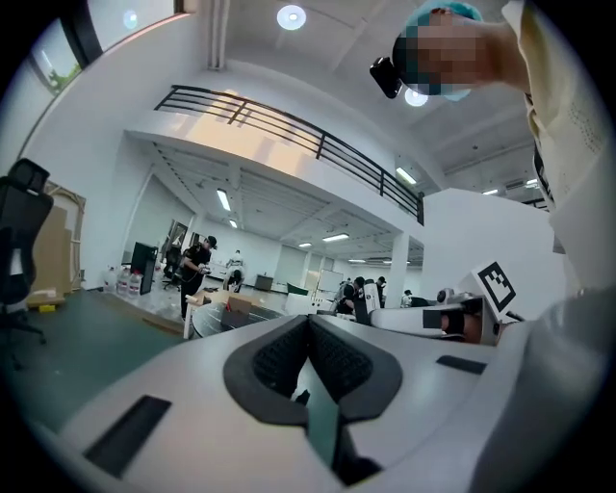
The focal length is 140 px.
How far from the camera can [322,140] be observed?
2405 millimetres

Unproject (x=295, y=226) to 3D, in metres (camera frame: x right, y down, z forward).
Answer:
(-0.447, -0.677, 5.148)

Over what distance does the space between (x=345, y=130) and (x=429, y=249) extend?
359.8cm

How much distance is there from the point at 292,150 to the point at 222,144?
998mm

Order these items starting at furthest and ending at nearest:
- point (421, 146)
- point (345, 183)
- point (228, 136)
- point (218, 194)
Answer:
point (421, 146) → point (218, 194) → point (345, 183) → point (228, 136)

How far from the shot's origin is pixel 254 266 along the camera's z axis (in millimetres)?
6812

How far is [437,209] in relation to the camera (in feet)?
9.86

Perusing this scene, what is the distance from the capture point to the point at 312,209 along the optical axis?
356.0 centimetres

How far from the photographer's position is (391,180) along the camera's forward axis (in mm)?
3212

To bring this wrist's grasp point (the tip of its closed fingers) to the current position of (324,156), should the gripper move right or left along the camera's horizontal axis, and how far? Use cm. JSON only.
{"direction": "right", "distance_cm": 30.8}

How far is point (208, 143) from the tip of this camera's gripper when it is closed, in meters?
2.41

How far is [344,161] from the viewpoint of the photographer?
2620 millimetres

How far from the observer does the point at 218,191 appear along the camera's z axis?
2.71 meters

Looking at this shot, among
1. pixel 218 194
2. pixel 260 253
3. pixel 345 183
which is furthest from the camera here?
pixel 260 253

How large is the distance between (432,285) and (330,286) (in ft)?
13.88

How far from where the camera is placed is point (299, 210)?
12.340 feet

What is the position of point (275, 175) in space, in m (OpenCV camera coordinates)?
(-0.477, -1.055, 2.038)

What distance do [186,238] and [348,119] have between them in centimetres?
733.6

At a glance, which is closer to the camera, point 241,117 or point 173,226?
point 241,117

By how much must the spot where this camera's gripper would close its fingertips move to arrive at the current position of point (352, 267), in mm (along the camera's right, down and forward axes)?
(2149, 978, 6598)

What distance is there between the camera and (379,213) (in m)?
2.56

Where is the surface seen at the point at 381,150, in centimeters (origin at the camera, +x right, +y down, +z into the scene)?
(205.0, -263.1, 334.6)

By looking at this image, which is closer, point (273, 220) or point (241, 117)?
point (241, 117)

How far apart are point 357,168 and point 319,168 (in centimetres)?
105.3

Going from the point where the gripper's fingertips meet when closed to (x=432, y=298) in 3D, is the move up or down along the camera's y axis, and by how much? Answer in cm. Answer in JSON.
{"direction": "down", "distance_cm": 119.1}

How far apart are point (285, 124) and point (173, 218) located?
15.005 ft

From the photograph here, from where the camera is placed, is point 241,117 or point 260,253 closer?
point 241,117
